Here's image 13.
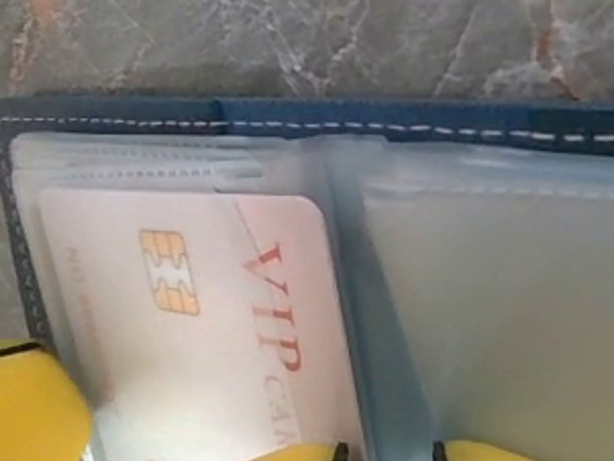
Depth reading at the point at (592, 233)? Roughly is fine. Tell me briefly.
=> Its depth is about 0.07 meters.
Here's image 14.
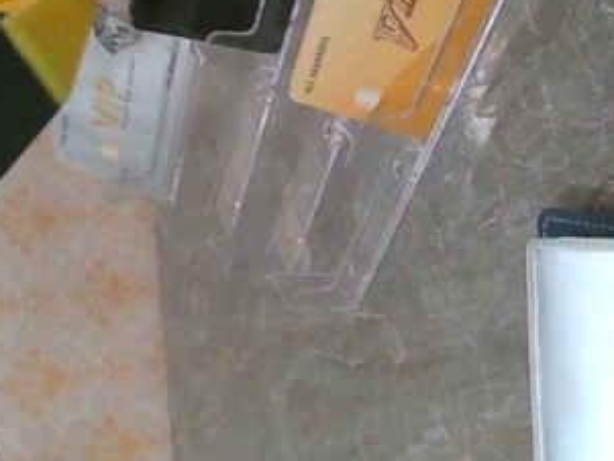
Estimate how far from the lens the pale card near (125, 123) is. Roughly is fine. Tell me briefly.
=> The pale card near (125, 123) sits about 0.36 meters away.
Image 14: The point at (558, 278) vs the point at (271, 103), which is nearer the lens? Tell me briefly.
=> The point at (558, 278) is nearer.
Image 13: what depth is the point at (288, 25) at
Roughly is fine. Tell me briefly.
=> 0.09 meters.
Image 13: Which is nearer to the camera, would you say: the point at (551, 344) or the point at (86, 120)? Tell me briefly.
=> The point at (551, 344) is nearer the lens.
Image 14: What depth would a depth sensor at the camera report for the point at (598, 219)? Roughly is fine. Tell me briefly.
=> 0.22 meters from the camera.
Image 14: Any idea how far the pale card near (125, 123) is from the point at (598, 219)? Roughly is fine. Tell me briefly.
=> Just about 0.21 meters.
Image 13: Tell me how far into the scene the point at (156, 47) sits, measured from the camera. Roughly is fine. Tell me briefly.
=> Close to 0.11 meters.
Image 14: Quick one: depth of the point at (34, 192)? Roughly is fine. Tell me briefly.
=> 0.73 meters or so.
